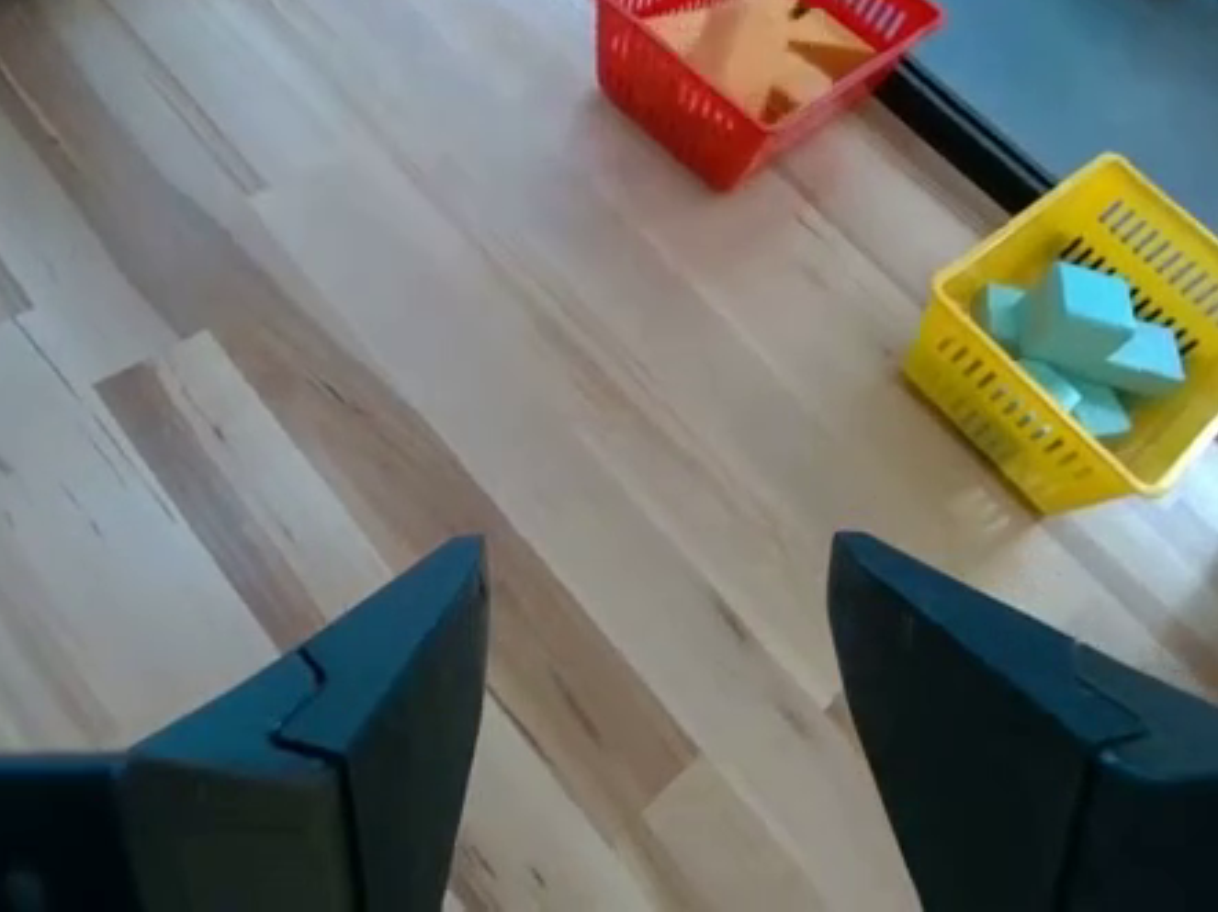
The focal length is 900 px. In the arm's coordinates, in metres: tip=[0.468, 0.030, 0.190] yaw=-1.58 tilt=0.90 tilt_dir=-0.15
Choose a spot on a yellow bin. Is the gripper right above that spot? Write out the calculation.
Yellow bin: pixel (1103, 224)
Where the gripper would land: (511, 798)
Error right in the picture ≈ 0.272 m
Error up in the picture ≈ 0.259 m
Picture right, in the arm's axes = (cos(yaw), sin(yaw)) = (cos(-1.58), sin(-1.58)) = (-0.009, -1.000)
Picture up, in the arm's axes = (-sin(yaw), cos(yaw)) = (1.000, -0.009)
Move = error right × picture right + error up × picture up = 0.272 × (-0.009, -1.000) + 0.259 × (1.000, -0.009) = (0.257, -0.274) m
Target = tip + move = (0.468, 0.030) + (0.257, -0.274) = (0.725, -0.244) m
Distance to move = √(0.257² + (-0.274)²) = 0.376 m
Lined up (within 0.02 m)? 0.376 ≥ 0.02, so no
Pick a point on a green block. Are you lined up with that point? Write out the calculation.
Green block: pixel (1078, 323)
Where the gripper would land: (511, 798)
Error right in the picture ≈ 0.212 m
Error up in the picture ≈ 0.173 m
Picture right, in the arm's axes = (cos(yaw), sin(yaw)) = (cos(-1.58), sin(-1.58)) = (-0.009, -1.000)
Picture up, in the arm's axes = (-sin(yaw), cos(yaw)) = (1.000, -0.009)
Move = error right × picture right + error up × picture up = 0.212 × (-0.009, -1.000) + 0.173 × (1.000, -0.009) = (0.171, -0.214) m
Target = tip + move = (0.468, 0.030) + (0.171, -0.214) = (0.639, -0.184) m
Distance to move = √(0.171² + (-0.214)²) = 0.274 m
Lined up (within 0.02 m)? 0.274 ≥ 0.02, so no
